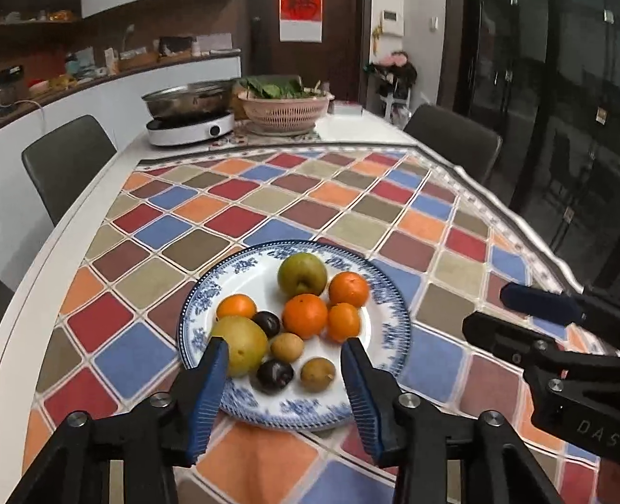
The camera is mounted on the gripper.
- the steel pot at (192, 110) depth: 24.3 in
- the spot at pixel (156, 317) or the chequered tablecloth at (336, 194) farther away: The chequered tablecloth at (336, 194)
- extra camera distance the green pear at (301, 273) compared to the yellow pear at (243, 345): 2.6 in
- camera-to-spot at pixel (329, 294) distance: 10.6 in
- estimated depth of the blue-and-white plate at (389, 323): 10.3 in
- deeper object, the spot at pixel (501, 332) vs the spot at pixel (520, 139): The spot at pixel (520, 139)
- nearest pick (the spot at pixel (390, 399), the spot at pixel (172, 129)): The spot at pixel (390, 399)
